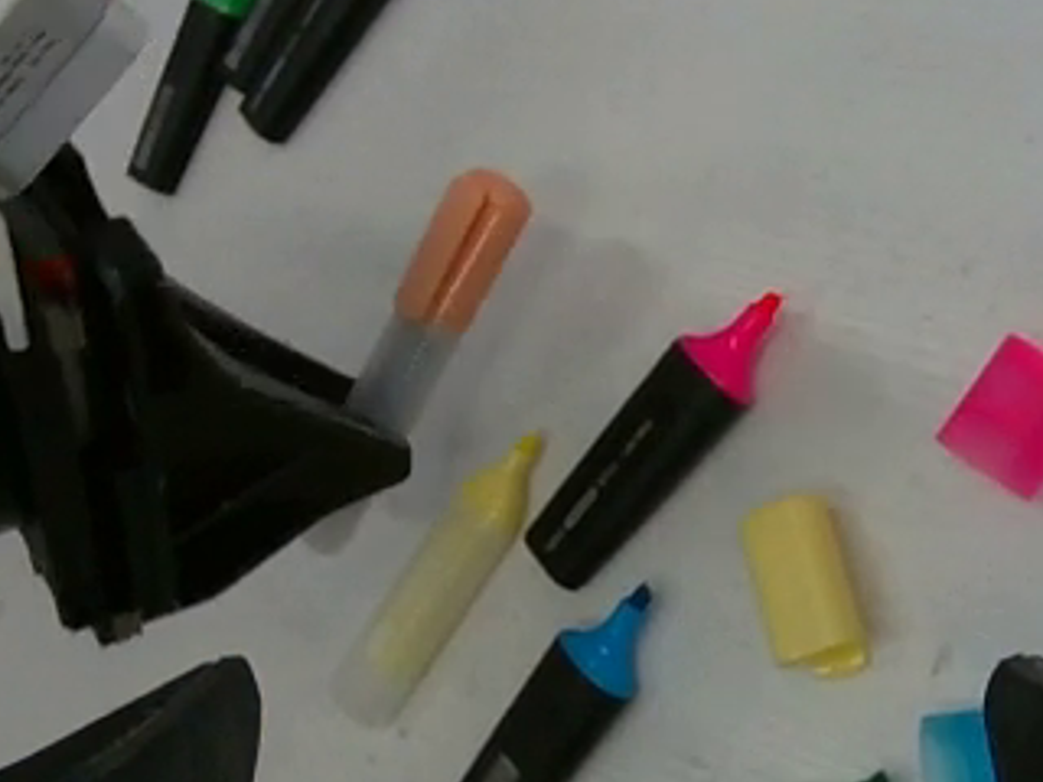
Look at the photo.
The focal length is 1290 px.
### Scanning the image left to right, which of the blue cap at x=956, y=773 or the orange cap at x=480, y=219 would the arm reach last?
the blue cap

### Which side of the orange cap at x=480, y=219 is the midpoint between the blue cap at x=956, y=773 and the orange cap at x=480, y=219, right or left?
right

